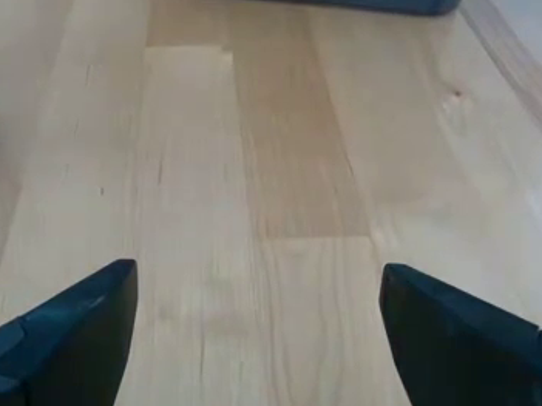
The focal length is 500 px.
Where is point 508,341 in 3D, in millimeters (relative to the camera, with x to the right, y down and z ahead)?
(32, 19, 72)

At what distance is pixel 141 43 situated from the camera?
0.270 m

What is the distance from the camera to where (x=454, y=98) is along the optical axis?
261 mm

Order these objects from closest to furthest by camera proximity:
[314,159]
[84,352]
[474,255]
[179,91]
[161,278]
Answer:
1. [84,352]
2. [161,278]
3. [474,255]
4. [314,159]
5. [179,91]

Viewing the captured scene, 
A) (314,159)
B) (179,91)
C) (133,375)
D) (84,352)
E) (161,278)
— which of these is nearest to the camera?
(84,352)

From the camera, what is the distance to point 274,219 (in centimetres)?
20.0

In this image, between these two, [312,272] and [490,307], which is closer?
[490,307]

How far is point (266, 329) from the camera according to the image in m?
0.170

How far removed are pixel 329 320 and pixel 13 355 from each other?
0.412 feet

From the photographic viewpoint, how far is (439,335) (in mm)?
85

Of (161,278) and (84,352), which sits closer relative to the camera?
(84,352)

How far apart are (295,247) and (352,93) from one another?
10.1 cm

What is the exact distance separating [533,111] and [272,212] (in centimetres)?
14.7

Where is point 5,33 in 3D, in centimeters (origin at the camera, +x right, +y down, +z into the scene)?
(-15.1, -9.7, 26.7)

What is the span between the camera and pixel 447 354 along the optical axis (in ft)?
0.271

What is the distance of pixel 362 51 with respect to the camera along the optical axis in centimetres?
28.0

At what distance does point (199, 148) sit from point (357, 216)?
74 mm

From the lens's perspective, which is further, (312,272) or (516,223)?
(516,223)

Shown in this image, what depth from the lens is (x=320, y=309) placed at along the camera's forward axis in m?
0.177

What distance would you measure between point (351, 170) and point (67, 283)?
12.6cm

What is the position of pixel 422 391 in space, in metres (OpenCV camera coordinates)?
(0.026, 0.033, 0.091)

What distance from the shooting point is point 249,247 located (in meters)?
0.191

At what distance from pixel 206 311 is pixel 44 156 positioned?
0.104m
